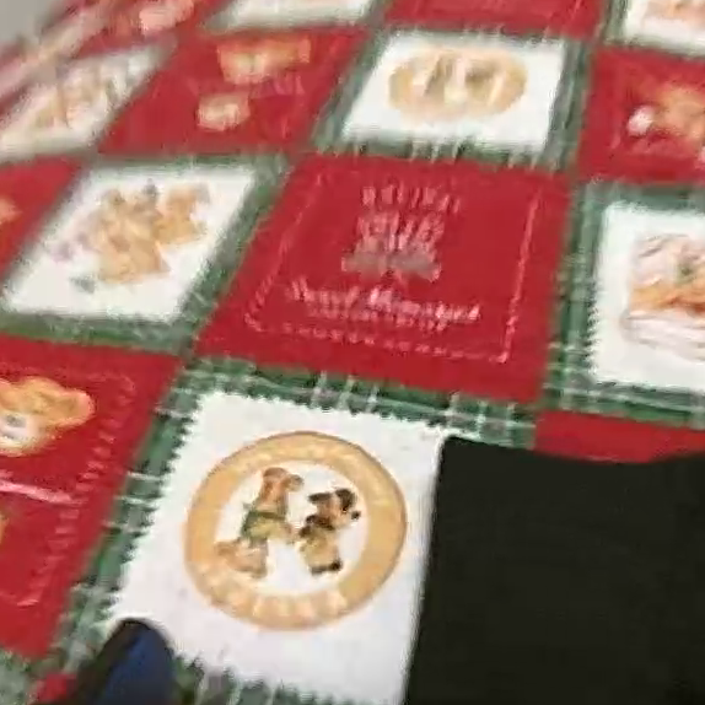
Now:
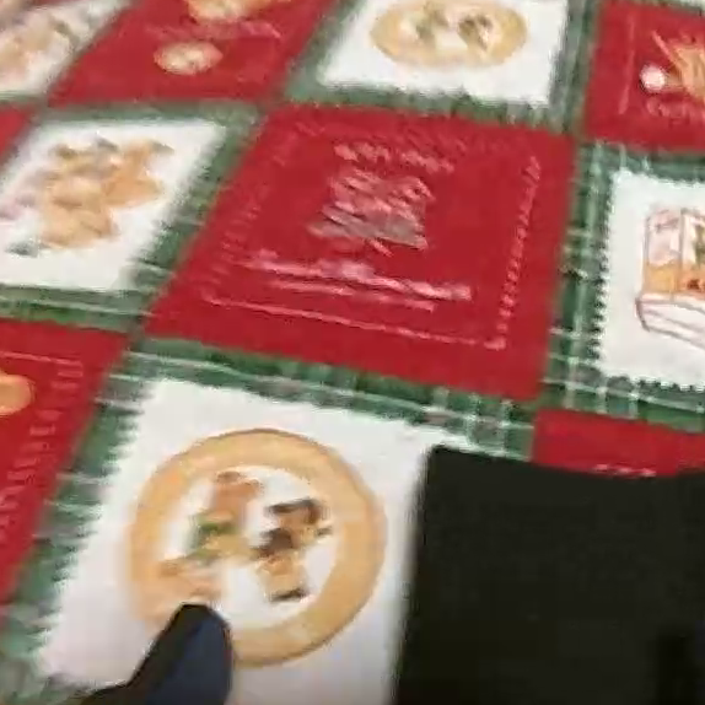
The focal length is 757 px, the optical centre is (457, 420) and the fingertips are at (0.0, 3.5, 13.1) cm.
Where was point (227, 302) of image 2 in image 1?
[267, 327]
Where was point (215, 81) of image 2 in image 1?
[248, 134]
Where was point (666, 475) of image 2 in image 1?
[648, 461]
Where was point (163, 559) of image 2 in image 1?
[219, 541]
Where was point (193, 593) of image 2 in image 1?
[242, 569]
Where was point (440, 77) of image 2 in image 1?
[447, 126]
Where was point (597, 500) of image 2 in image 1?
[588, 482]
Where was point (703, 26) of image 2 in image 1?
[687, 69]
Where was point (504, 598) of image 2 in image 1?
[508, 566]
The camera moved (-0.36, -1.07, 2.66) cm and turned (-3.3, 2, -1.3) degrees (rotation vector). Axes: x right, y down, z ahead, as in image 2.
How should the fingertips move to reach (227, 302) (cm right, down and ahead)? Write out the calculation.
Same point in image 1: (267, 327)
Lens distortion: small
Corrected for the turn = (267, 327) rotated by (3.3, -2, 1.3) degrees = (239, 277)
Shift in y = 277 - 302 = -25 px
Pixels from centre = 277 - 420 = -143 px
Depth = (focal length * move down - pixels from centre * move ahead) / shift = (757 * (-1.07) - (-143) * 2.66) / (-25) = (-809.99 - (-380.38)) / (-25) = -429.61 / (-25) = 17.2 cm
Right of the camera ~ -5.4 cm
Down from the camera ~ -2.8 cm
Offset = (right, down, depth) - fingertips = (-5.4, -2.8, 17.2) - (0.0, 3.5, 13.1) = (-5.4, -6.3, 4.1) cm
Between the fingers? no
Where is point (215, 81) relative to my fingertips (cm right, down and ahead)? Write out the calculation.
Same point in image 1: (248, 134)
Lens distortion: too large to triangulate
Depth by eye ~ 23.0 cm
Right of the camera ~ -8.3 cm
Down from the camera ~ -11.5 cm
Offset = (right, down, depth) - fingertips = (-8.3, -11.5, 23.0) - (0.0, 3.5, 13.1) = (-8.3, -15.0, 9.9) cm
Between the fingers? no
